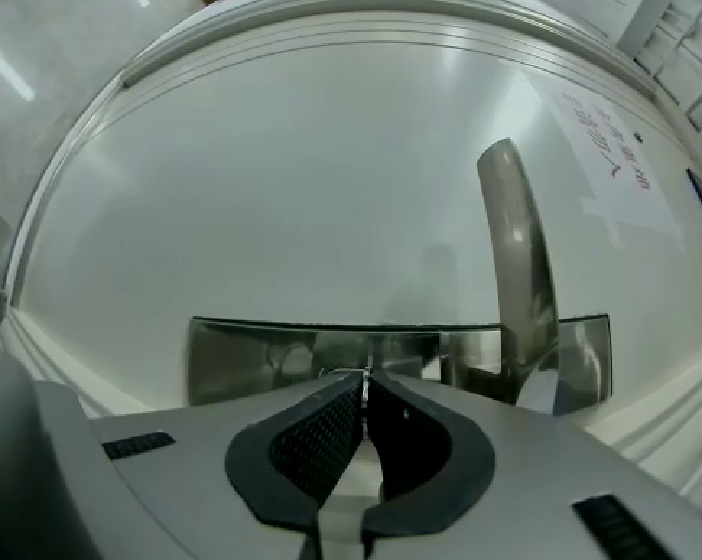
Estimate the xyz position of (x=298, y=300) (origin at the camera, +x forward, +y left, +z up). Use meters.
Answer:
(0.146, 0.036, -0.014)

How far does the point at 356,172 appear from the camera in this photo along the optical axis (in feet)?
0.559

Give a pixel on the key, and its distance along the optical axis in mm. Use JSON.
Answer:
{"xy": [366, 396], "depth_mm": 101}

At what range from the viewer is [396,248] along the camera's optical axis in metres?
0.150

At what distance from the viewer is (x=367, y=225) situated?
6.16 inches

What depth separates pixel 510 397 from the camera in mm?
73

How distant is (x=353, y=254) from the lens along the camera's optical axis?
0.152 metres

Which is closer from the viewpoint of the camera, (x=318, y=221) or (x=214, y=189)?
(x=318, y=221)

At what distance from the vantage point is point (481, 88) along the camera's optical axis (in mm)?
193

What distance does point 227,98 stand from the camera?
229mm

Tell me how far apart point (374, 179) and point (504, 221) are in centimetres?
11.0

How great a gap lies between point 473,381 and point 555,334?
0.230 feet

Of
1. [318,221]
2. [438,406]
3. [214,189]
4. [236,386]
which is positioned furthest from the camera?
[214,189]

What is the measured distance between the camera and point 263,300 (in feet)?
0.487

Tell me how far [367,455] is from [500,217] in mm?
149

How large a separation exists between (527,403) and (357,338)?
9.5 cm

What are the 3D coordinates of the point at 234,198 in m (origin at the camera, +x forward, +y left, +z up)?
(0.176, 0.105, 0.072)

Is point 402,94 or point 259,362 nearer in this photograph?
point 259,362
